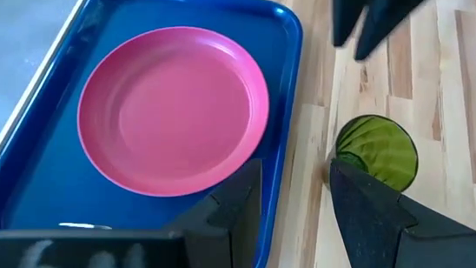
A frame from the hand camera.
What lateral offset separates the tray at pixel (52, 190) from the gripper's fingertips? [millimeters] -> From here, 300mm to the left.
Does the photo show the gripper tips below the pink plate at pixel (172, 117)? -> Yes.
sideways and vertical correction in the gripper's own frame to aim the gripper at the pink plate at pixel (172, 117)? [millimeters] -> The in-plane displacement from the gripper axis to the pink plate at pixel (172, 117) amounts to 157mm to the left and 75mm down.
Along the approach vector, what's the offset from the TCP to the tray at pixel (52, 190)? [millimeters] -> 213mm ahead.
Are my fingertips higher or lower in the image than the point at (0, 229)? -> The fingertips are higher in the image.
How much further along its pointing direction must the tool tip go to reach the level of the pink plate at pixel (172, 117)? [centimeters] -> 28.5cm along the approach axis.
